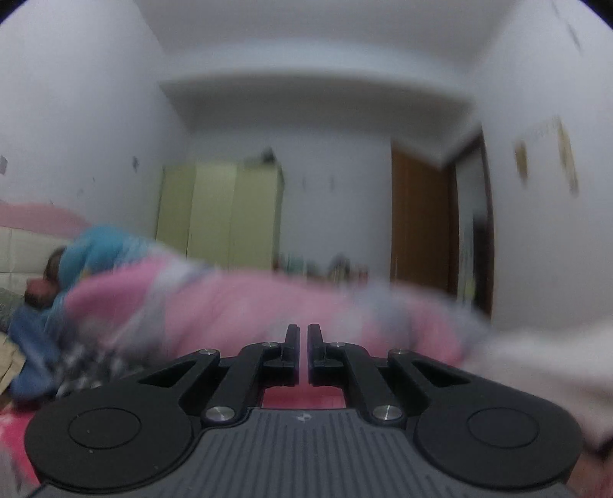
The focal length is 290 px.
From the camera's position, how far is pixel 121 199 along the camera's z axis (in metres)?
1.708

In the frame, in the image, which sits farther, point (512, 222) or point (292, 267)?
point (292, 267)

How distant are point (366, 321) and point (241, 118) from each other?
8.556 feet

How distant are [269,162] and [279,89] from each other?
0.791m

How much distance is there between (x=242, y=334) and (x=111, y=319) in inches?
13.24

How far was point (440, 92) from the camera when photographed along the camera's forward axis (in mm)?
1837

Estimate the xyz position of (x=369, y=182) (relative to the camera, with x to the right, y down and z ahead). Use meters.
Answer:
(0.562, -0.743, 2.501)

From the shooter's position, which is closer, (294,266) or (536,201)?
(536,201)

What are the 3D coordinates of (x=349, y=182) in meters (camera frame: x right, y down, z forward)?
(0.384, -0.742, 2.520)

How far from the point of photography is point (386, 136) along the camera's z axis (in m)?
2.491

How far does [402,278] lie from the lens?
7.134 ft

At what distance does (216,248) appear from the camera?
2.177 meters

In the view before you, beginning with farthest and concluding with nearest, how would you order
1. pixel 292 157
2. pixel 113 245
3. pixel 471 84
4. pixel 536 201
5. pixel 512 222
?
1. pixel 292 157
2. pixel 471 84
3. pixel 512 222
4. pixel 536 201
5. pixel 113 245

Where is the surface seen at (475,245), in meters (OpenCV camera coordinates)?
(1.393, -0.157, 2.097)

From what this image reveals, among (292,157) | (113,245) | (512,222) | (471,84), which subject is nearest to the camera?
(113,245)

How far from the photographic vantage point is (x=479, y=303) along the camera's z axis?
1.889 m

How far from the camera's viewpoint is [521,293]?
4.439ft

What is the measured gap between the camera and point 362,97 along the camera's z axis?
90.64 inches

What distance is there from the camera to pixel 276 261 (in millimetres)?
2418

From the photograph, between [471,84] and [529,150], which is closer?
[529,150]

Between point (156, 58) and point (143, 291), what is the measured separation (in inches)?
91.67

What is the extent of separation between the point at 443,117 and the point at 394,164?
926mm

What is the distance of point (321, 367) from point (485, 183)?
7.228 ft
